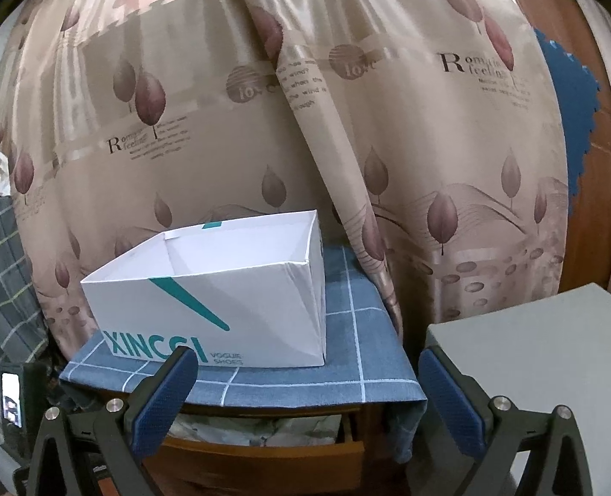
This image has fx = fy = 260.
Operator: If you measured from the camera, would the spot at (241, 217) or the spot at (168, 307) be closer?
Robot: The spot at (168, 307), I think.
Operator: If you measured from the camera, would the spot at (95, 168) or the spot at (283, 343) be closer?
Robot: The spot at (283, 343), I think.
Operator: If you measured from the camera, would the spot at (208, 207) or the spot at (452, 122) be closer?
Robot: The spot at (452, 122), I think.
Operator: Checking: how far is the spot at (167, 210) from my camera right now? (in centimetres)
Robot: Estimated at 58.3 cm.
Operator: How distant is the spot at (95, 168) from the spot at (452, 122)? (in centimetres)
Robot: Estimated: 79.5 cm.
